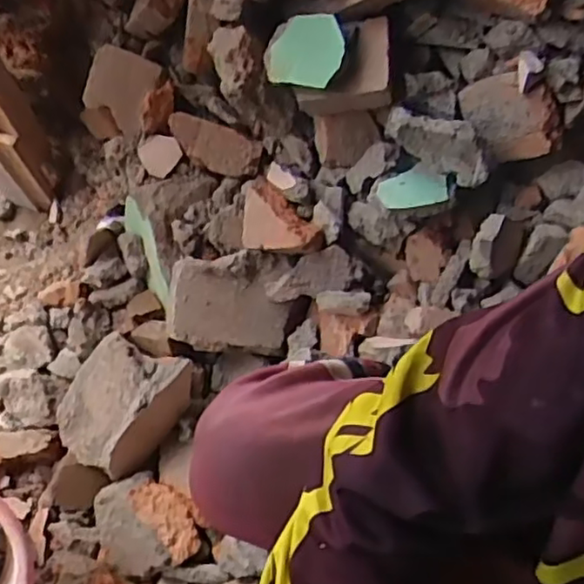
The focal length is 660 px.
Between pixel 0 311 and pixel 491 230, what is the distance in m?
0.718

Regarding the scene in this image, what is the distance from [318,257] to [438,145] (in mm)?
204

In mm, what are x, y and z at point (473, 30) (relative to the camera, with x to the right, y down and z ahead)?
(228, -331, 852)

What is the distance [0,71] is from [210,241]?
371 mm

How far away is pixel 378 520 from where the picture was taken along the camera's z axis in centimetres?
38.6

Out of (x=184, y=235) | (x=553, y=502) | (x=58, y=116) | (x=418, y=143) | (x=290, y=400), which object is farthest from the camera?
(x=58, y=116)

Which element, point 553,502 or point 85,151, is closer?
point 553,502

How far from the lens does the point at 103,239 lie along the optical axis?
97.8cm

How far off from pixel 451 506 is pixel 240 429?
16.4 cm

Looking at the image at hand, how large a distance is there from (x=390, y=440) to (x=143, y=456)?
0.545m

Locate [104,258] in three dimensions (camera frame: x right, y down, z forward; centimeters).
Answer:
(-28.2, -5.0, 98.0)

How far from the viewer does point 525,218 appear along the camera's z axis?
0.907m

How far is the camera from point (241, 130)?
952 millimetres

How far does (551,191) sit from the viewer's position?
88.4 cm

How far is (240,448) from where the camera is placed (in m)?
0.465

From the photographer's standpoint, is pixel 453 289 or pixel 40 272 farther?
pixel 40 272

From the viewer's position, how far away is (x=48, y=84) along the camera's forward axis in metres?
0.979

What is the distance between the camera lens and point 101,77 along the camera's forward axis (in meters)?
0.964

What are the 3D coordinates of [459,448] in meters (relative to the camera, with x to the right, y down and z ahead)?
(0.089, 0.083, 0.359)

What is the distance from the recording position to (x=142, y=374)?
2.754 feet

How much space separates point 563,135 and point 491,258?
0.180 meters

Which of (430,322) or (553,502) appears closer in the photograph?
(553,502)

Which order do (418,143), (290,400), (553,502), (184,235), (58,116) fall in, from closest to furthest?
(553,502) < (290,400) < (418,143) < (184,235) < (58,116)
